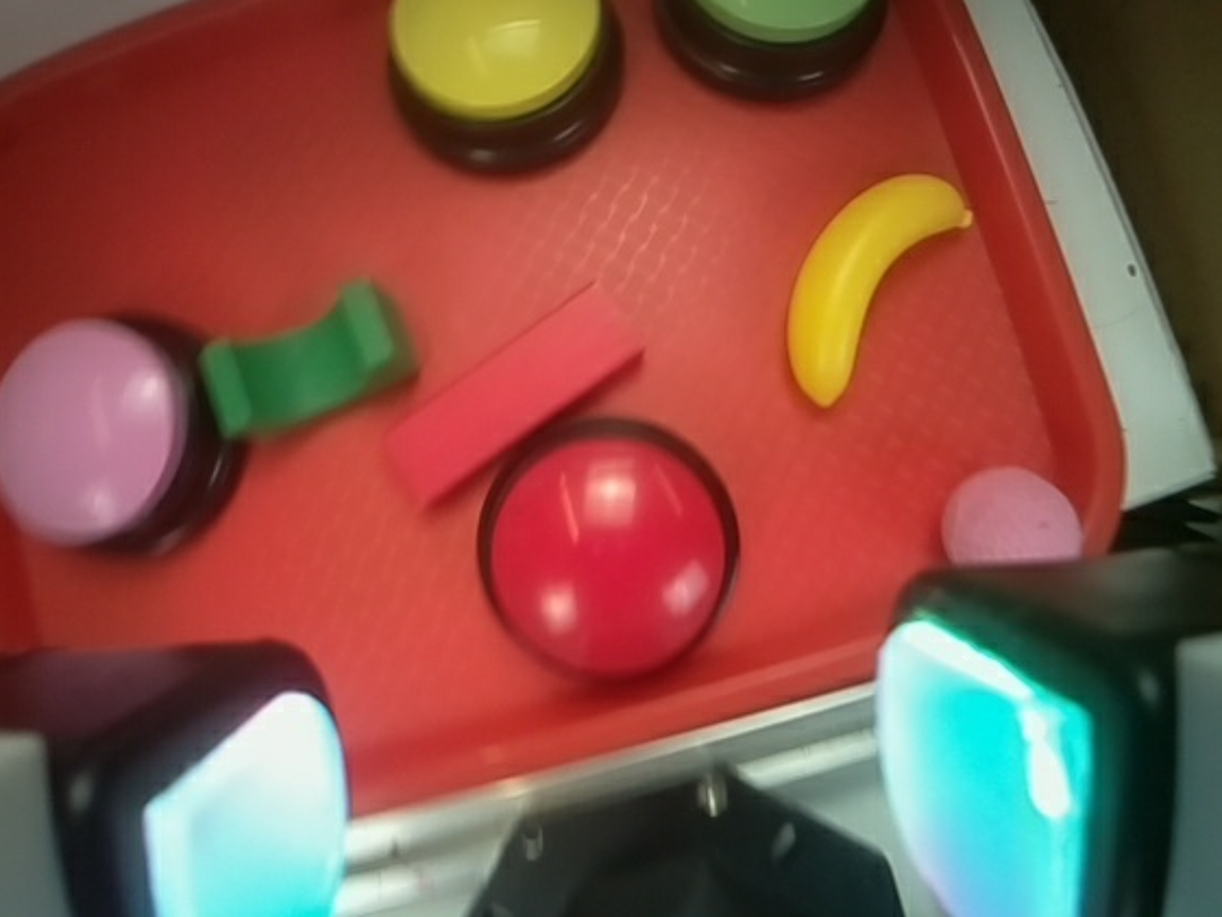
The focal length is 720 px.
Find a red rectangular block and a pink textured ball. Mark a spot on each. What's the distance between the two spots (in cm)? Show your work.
Red rectangular block: pixel (515, 397), depth ≈ 24.8 cm
Pink textured ball: pixel (1011, 517), depth ≈ 22.5 cm
Gap across the image ≈ 16.6 cm
Depth gap = 24.8 - 22.5 = 2.3 cm
Total distance = sqrt(gap across the image^2 + depth gap^2) = sqrt(16.6^2 + 2.3^2) = 16.8 cm
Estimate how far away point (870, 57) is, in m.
0.27
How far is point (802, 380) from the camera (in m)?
0.24
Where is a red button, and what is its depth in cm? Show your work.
Location: (606, 545)
Opposite edges: (517, 639), (700, 456)
Span in the image = sqrt((700 - 517)^2 + (639 - 456)^2) = 259 px
Actual span ≈ 8.4 cm
Depth = focal length * actual span / span in the image = 720 * 8.4 / 259 = 23.4 cm
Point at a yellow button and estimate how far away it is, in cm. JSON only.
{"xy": [502, 42], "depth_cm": 24.0}
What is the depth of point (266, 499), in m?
0.26
